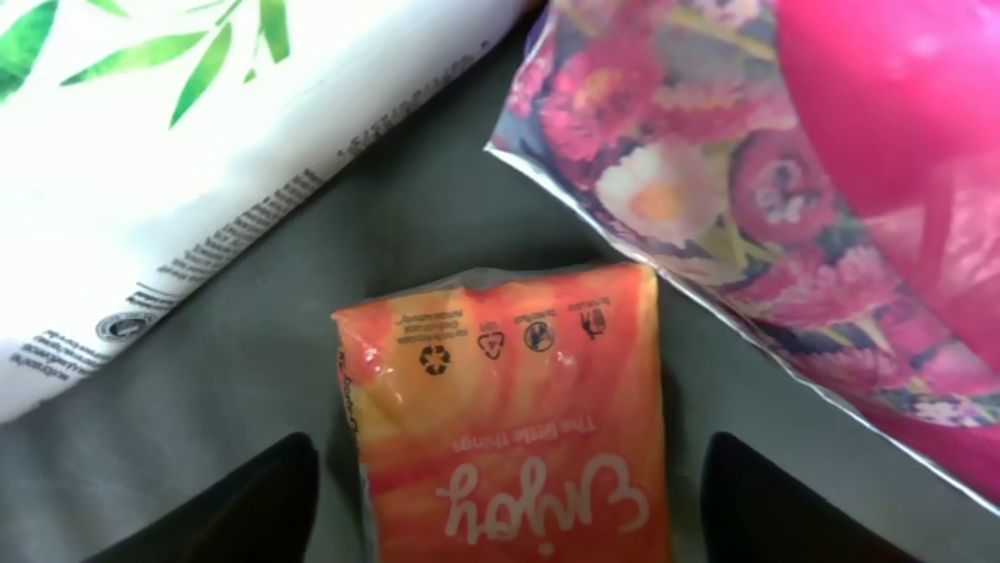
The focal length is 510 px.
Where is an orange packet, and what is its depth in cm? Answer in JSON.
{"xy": [500, 408], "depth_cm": 8.5}
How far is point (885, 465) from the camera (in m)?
0.114
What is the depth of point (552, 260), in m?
0.109
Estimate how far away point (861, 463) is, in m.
0.114
